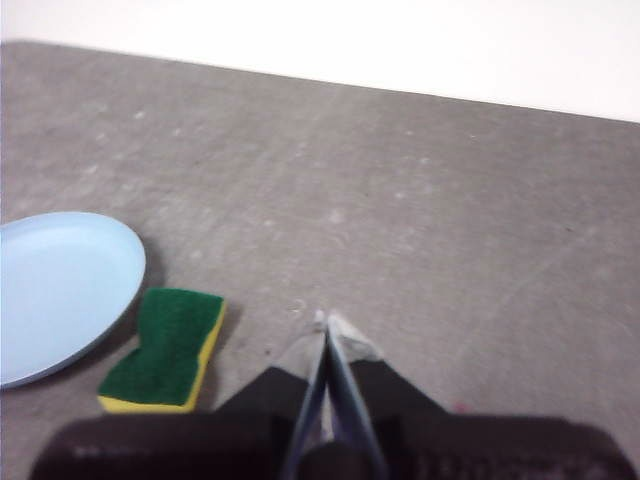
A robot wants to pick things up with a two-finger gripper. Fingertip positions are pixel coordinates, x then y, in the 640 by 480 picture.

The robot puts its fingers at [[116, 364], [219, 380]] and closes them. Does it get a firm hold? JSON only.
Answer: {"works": true}

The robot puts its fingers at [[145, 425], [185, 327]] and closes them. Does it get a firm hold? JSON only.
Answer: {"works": false, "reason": "finger_hits_object"}

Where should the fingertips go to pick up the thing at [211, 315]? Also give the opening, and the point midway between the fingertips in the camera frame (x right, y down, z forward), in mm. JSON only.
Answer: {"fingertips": [[129, 348], [218, 369]], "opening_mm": 77, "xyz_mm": [-123, 95, 359]}

